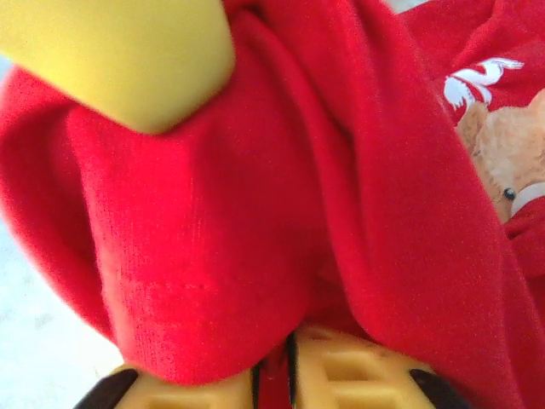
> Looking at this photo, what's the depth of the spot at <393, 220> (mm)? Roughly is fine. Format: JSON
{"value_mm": 64}
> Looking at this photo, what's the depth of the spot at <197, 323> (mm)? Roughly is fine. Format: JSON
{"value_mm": 56}
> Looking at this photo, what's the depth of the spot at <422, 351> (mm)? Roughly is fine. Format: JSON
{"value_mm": 66}
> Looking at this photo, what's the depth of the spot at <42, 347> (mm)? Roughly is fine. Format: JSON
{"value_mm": 222}
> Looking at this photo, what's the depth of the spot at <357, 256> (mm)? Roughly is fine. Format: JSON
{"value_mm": 63}
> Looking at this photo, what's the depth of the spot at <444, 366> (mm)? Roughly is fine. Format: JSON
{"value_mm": 67}
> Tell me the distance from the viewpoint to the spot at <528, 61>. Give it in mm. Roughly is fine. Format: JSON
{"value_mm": 227}
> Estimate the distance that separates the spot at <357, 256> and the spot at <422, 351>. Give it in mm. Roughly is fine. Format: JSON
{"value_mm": 24}
